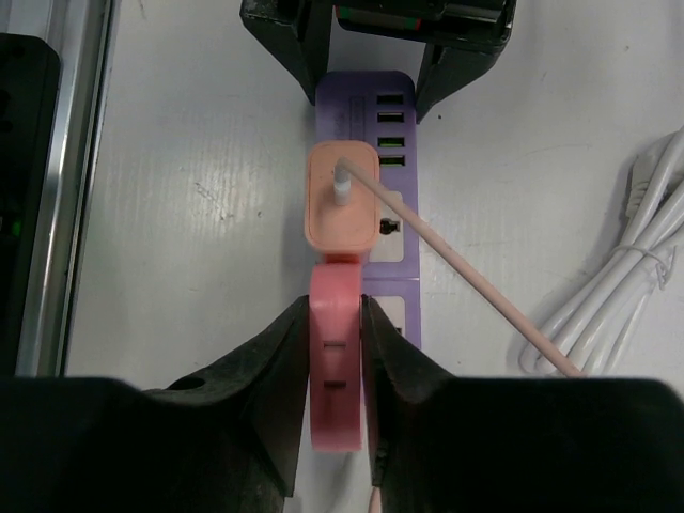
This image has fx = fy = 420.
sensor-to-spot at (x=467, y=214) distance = 23 cm
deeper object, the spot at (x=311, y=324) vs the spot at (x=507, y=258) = The spot at (x=507, y=258)
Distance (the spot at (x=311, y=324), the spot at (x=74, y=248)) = 16 cm
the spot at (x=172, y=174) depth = 23 cm
